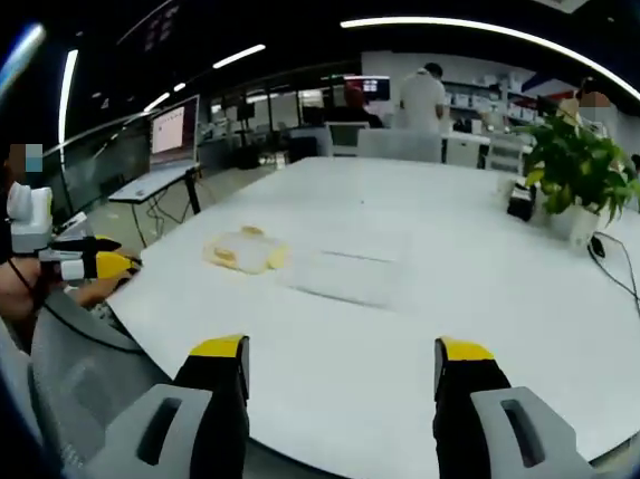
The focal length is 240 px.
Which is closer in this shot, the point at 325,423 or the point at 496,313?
the point at 325,423

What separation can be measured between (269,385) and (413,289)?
0.24 meters

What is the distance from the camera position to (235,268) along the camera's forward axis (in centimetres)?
42.4

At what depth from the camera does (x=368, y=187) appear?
2.450ft

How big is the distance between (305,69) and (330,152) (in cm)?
383.9

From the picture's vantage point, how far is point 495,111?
9.428ft

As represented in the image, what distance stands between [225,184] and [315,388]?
4.20m

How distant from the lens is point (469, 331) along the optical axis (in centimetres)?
24.6

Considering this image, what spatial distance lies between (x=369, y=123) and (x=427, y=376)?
2.25 meters

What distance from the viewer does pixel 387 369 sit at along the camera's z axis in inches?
8.98

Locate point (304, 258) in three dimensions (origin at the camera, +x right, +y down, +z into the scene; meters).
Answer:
(-0.029, 0.035, 0.432)

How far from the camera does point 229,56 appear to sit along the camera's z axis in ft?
12.85

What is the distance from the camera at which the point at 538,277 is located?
0.945ft

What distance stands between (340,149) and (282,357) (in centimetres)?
235.0

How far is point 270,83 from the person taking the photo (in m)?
4.82

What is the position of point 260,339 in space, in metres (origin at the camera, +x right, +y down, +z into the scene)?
(-0.078, 0.130, 0.282)

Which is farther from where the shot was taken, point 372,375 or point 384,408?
point 372,375

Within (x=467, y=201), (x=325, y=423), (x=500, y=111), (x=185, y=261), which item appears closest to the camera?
(x=325, y=423)

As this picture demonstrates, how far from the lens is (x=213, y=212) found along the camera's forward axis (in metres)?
0.70

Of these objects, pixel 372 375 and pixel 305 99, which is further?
pixel 305 99

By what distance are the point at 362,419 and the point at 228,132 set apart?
570.1 centimetres

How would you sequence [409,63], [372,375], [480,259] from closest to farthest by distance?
[372,375]
[480,259]
[409,63]

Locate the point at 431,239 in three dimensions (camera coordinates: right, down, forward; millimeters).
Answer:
(225, 0, 442)
